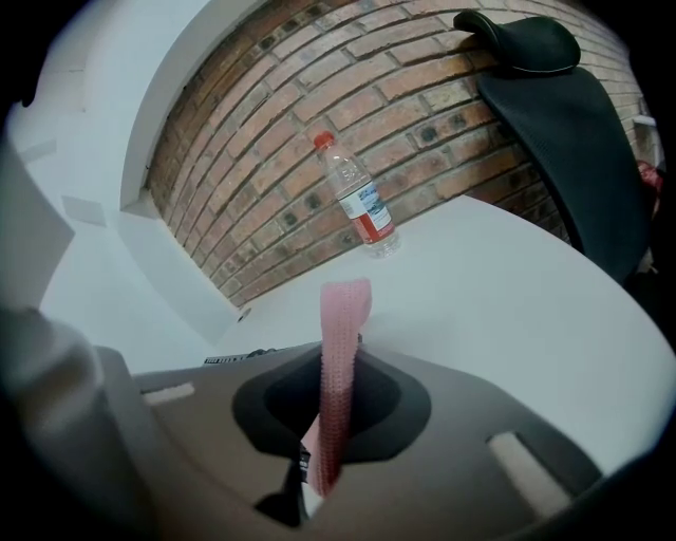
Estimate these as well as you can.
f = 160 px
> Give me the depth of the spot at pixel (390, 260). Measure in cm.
26.2 centimetres
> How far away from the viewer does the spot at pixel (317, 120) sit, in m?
0.261 metres
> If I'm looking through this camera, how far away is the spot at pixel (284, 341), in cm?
24.9 centimetres
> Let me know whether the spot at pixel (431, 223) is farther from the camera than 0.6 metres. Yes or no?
No
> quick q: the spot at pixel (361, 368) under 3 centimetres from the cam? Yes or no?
No
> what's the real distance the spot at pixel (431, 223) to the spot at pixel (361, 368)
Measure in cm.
29.0 centimetres
